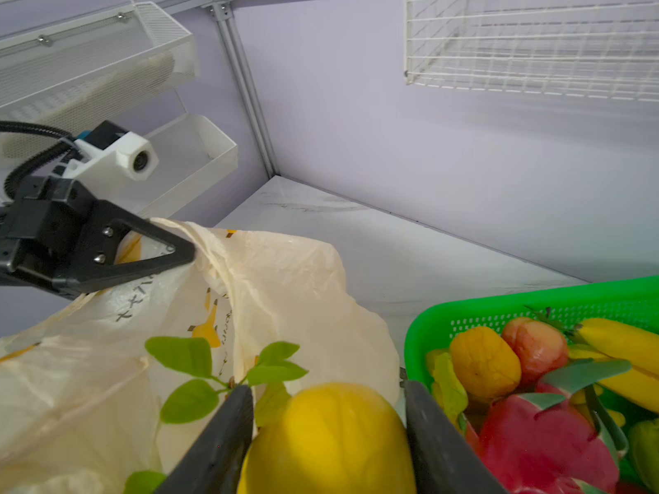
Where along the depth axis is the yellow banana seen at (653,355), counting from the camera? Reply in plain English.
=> The camera is 0.282 m from the yellow banana seen at (653,355).
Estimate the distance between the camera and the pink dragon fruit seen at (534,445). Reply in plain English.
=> Close to 0.222 m.
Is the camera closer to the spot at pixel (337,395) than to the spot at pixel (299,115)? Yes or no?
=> Yes.
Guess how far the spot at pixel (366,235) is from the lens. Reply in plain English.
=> It's about 0.575 m away.
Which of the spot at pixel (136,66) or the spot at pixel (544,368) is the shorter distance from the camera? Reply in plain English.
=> That's the spot at pixel (544,368).
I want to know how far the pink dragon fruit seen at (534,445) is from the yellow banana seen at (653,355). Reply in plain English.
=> Around 0.178 m.
